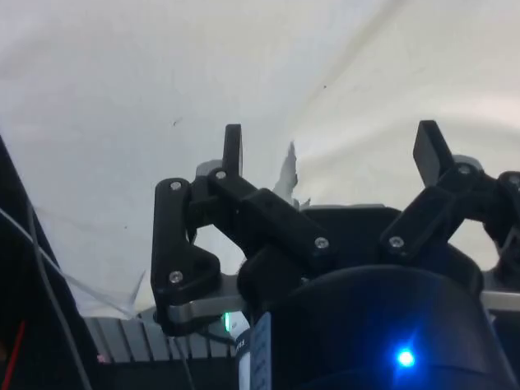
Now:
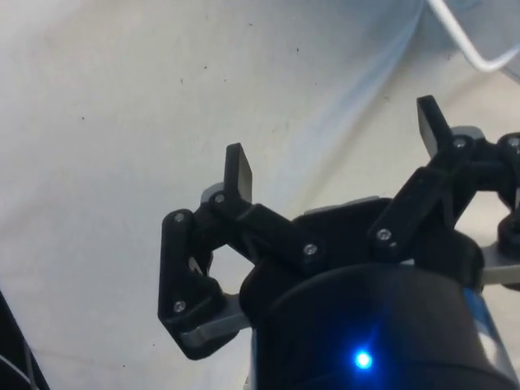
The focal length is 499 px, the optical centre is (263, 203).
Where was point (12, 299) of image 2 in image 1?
[15, 152]
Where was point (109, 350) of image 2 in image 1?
[114, 216]
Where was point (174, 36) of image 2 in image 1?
out of view
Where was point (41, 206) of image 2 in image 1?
[47, 51]
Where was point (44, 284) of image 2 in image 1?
[48, 140]
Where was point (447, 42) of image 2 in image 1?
out of view
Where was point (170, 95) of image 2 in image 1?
out of view
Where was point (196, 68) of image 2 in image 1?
out of view
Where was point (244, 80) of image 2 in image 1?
out of view
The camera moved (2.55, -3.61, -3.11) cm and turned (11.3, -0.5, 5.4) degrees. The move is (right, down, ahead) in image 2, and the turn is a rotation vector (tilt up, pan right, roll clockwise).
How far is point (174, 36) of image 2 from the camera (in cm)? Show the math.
Same point in image 1: out of view, so can't triangulate
Estimated depth ≈ 51.8 cm
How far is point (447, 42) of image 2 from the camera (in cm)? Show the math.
Same point in image 1: out of view, so can't triangulate
Estimated depth ≈ 54.7 cm
